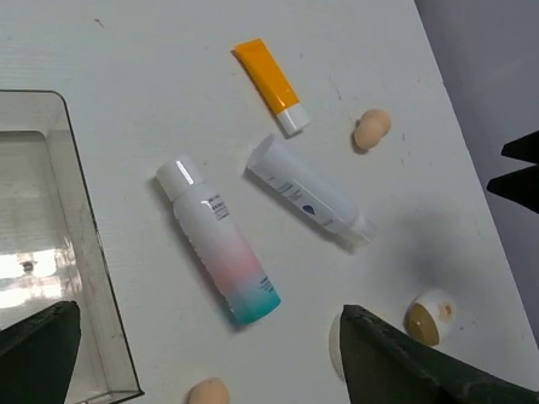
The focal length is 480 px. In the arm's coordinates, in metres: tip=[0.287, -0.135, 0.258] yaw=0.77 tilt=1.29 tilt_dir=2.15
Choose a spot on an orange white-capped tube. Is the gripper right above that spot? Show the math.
Orange white-capped tube: at (270, 84)
Going straight down, the gripper lands at: (36, 380)
Gap right in the image: about 0.199 m
Gap up in the image: about 0.333 m
Image right, in the arm's axes = (cos(yaw), sin(yaw)) = (cos(0.77), sin(0.77)) = (0.718, 0.696)
Image up, in the arm's axes = (-sin(yaw), cos(yaw)) = (-0.696, 0.718)
Move = gap right * image right + gap up * image up = 0.199 * (0.718, 0.696) + 0.333 * (-0.696, 0.718) = (-0.089, 0.378) m
New position = tip + move = (0.287, -0.135) + (-0.089, 0.378) = (0.198, 0.243) m
Length of the move = sqrt((-0.089)^2 + 0.378^2) = 0.388 m
Lined up (within 0.02 m)? 0.388 >= 0.02, so no
